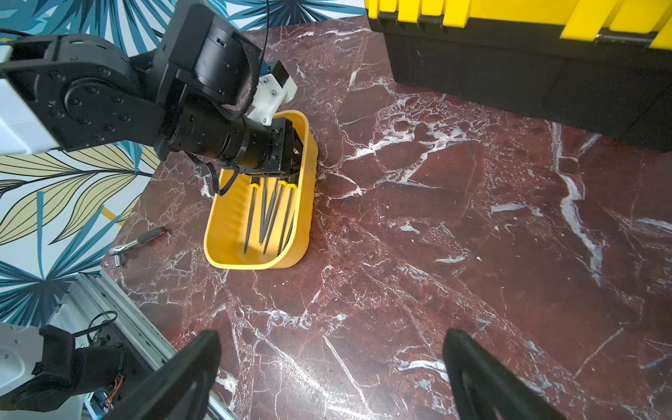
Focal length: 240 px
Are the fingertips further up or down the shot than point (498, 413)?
Up.
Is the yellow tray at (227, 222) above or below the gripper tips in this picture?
Above.
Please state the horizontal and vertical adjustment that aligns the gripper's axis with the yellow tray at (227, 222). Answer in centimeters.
Left by 17.9 centimetres, down by 11.4 centimetres.
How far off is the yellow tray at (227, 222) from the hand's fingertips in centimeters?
35.7 centimetres.
